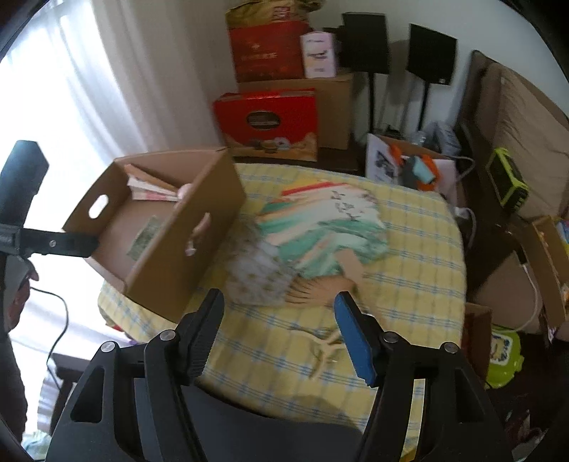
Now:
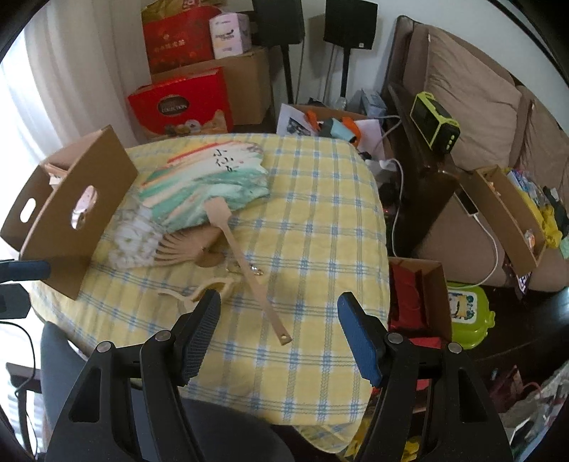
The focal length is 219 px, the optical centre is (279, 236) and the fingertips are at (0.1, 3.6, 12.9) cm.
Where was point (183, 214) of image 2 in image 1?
[315, 261]
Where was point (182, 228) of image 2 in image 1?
[317, 276]
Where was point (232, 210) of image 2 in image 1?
[362, 265]
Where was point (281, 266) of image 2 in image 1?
[397, 317]
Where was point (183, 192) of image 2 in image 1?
[310, 235]
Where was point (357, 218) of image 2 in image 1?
[450, 279]
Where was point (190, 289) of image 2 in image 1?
[322, 331]
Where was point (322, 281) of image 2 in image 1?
[423, 332]
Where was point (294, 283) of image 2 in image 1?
[404, 332]
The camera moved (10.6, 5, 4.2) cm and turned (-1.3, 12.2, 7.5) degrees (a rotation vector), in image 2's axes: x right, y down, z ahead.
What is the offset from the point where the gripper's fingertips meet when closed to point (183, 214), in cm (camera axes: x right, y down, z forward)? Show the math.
Same point in image 1: (315, 261)
Lens distortion: too large to triangulate
Estimated depth ≈ 24.5 cm
Right of the camera ≈ -11.6 cm
Down from the camera ≈ -2.6 cm
From the fingertips = (right, down, depth) - fingertips = (-11.6, -2.6, 24.5) - (0.1, 3.6, 12.9) = (-11.7, -6.2, 11.6) cm
Between the fingers? no
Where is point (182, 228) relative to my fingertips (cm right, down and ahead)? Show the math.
Same point in image 1: (317, 276)
Lens distortion: too large to triangulate
Estimated depth ≈ 23.8 cm
Right of the camera ≈ -11.3 cm
Down from the camera ≈ -0.9 cm
From the fingertips = (right, down, depth) - fingertips = (-11.3, -0.9, 23.8) - (0.1, 3.6, 12.9) = (-11.4, -4.5, 10.9) cm
Between the fingers? no
